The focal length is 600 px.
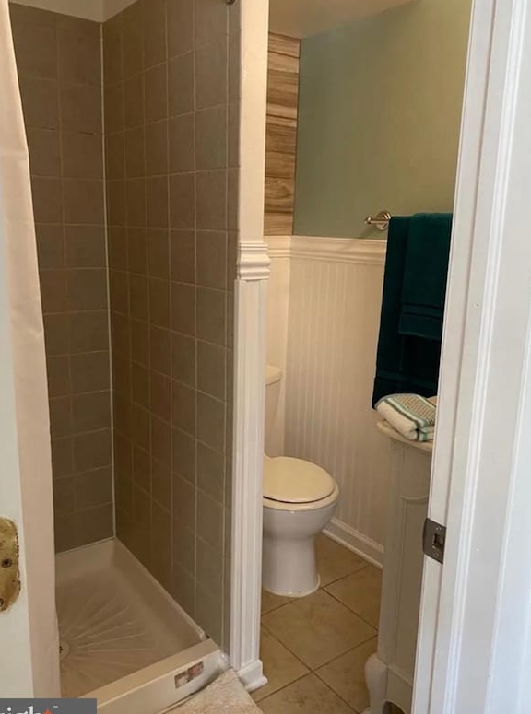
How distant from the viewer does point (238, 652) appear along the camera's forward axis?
1.72 m

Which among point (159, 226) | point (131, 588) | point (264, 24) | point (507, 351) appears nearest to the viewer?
point (507, 351)

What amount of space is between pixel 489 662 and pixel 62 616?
1.71 meters

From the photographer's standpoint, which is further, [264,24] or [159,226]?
[159,226]

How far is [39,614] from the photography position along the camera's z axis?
1.10 metres

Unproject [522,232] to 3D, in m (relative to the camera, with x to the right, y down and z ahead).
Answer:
(0.28, -0.13, 0.64)

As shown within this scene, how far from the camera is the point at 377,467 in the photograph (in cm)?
231

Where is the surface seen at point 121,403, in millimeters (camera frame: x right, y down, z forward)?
(-541, 172, 2234)

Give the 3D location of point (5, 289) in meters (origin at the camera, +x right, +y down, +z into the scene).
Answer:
(-0.22, -0.06, 0.50)

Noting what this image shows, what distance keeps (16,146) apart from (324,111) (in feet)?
5.37

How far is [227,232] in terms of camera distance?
1.50 meters

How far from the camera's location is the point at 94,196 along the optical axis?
7.00 feet

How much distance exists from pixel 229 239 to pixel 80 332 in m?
0.93

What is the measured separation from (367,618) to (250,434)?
0.94 metres

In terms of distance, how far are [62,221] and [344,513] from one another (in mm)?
1602

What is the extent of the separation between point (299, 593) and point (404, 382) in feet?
2.88

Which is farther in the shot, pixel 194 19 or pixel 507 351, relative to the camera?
pixel 194 19

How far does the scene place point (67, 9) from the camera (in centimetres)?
196

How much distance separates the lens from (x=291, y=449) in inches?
107

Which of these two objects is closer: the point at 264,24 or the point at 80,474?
the point at 264,24

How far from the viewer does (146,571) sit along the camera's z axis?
2150mm

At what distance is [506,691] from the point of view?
752mm

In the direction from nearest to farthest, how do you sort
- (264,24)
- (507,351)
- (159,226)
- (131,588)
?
1. (507,351)
2. (264,24)
3. (159,226)
4. (131,588)
